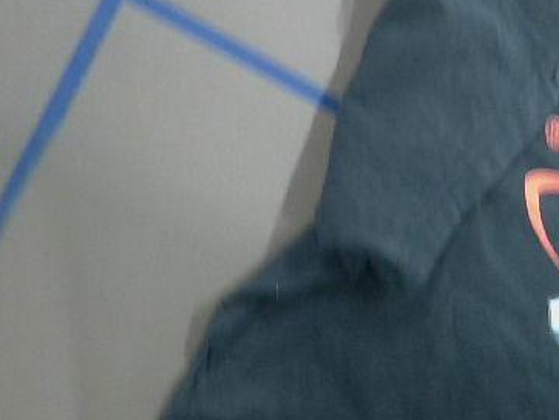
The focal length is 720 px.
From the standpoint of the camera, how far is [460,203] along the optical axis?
40.6 cm

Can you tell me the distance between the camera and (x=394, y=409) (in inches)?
14.75

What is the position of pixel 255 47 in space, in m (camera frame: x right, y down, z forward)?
(-0.013, -0.086, 0.381)

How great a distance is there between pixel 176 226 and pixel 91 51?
0.094m

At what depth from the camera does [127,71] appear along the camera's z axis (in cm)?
35.6

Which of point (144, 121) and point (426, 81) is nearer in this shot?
point (144, 121)

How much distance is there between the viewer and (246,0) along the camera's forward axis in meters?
0.383

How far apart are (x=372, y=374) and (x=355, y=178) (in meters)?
0.104

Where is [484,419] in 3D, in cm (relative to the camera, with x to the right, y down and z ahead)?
(11.1, 11.4, 38.8)

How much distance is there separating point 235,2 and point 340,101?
0.077 metres

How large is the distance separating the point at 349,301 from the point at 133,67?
0.532ft

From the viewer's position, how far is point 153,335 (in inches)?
13.39

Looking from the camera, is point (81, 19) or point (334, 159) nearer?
point (81, 19)

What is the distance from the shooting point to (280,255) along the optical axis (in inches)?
14.45

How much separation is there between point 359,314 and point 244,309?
0.204 ft

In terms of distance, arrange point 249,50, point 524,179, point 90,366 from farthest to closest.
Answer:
point 524,179 > point 249,50 > point 90,366

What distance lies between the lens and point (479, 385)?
0.391m

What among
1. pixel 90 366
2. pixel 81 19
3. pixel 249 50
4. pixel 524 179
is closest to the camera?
pixel 90 366

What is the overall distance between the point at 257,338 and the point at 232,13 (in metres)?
0.170

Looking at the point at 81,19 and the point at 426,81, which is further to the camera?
the point at 426,81

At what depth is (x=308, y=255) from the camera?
37.1 centimetres

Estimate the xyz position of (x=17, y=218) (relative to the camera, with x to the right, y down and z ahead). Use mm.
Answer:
(-118, 4, 328)

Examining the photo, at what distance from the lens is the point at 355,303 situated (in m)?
0.376
